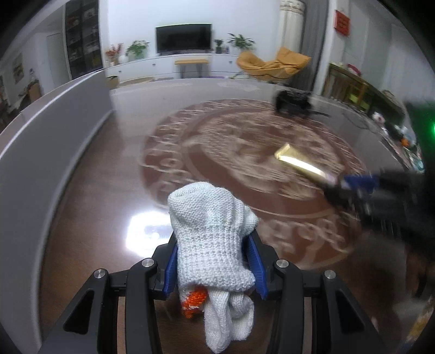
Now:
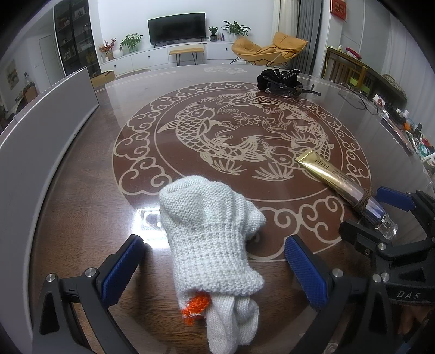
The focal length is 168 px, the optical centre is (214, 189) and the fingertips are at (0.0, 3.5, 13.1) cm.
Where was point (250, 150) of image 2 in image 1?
[274, 169]
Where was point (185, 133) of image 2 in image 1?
[213, 149]
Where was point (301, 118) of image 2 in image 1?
[314, 140]
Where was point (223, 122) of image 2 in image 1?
[247, 140]
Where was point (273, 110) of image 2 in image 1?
[289, 131]
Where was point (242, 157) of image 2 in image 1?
[267, 176]
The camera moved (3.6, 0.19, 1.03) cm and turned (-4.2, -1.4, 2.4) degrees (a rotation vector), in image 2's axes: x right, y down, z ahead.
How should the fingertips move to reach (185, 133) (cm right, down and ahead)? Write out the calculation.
Same point in image 1: (213, 149)
Lens distortion: small
With the camera's turn undone = (213, 149) rotated by (4.2, 1.4, -2.4) degrees = (215, 136)
Parallax in x = 215 - 185 = 30 px
Pixels from centre = 215 - 214 = 1 px
Depth = (focal length × move right - pixels from centre × move ahead) / parallax = (168 × 3.6 - 1 × 1.03) / 30 = (604.8 - 1.03) / 30 = 603.77 / 30 = 20.1 cm
Right of the camera ≈ -3.6 cm
Down from the camera ≈ -7.0 cm
From the fingertips = (right, down, depth) - fingertips = (-3.6, -7.0, 20.1) - (0.0, 3.5, 13.1) = (-3.6, -10.5, 7.0) cm
Between the fingers? no
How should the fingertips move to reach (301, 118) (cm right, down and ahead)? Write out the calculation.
Same point in image 1: (314, 140)
Lens distortion: too large to triangulate
Estimated depth ≈ 22.0 cm
Right of the camera ≈ 13.7 cm
Down from the camera ≈ -11.0 cm
From the fingertips = (right, down, depth) - fingertips = (13.7, -11.0, 22.0) - (0.0, 3.5, 13.1) = (13.7, -14.5, 8.9) cm
Between the fingers? no
